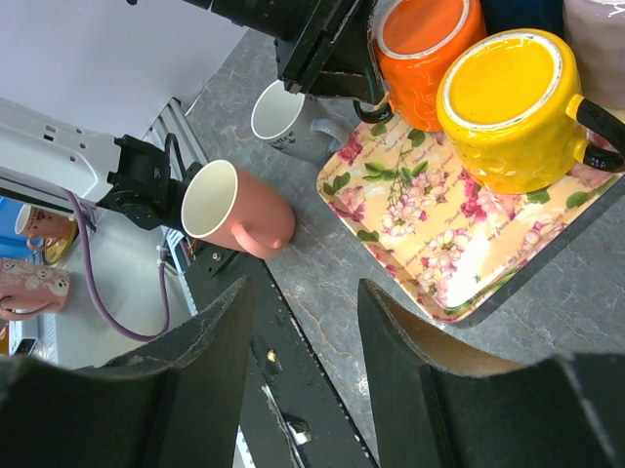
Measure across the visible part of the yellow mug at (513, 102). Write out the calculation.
True size ≈ 10.9 cm
Edge pixels: (474, 46), (564, 173)
Apparent size = √((564 - 474)² + (173 - 46)²) = 156 px
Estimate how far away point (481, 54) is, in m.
0.25
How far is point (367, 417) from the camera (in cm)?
31.8
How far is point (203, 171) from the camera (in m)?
0.39
